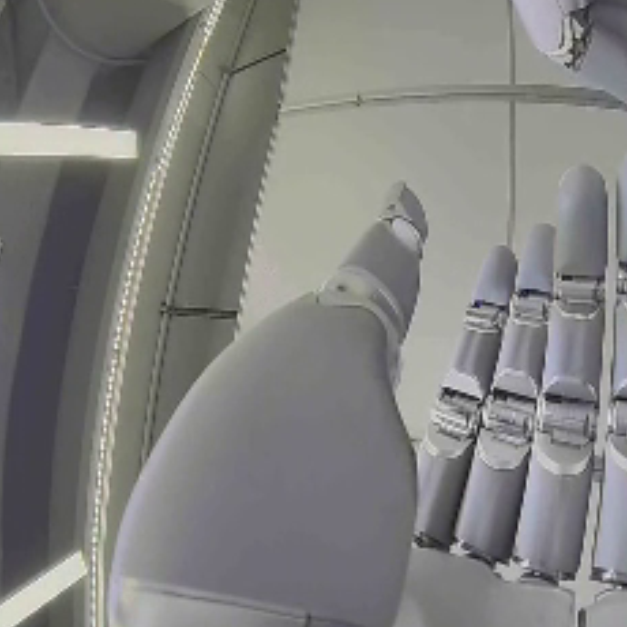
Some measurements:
[request] Find the real distance, not the image one, between pixel x=186, y=331 and pixel x=246, y=1.
[A] 40 cm
[B] 78 cm
[C] 153 cm
[reply] [C]
[request] I'd like the distance from the camera to pixel x=246, y=1.
[A] 189 cm
[B] 319 cm
[reply] [A]
[request] Is distance camera to pixel x=83, y=254 smaller than 290 cm?
[A] No
[B] Yes
[reply] [B]
